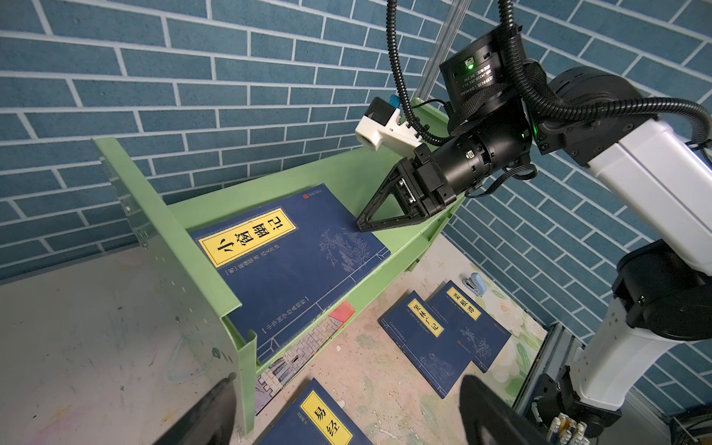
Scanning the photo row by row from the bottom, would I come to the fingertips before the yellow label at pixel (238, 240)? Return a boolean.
True

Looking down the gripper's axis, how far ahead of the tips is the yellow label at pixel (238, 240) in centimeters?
16.0 centimeters

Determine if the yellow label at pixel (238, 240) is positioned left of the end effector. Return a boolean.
True

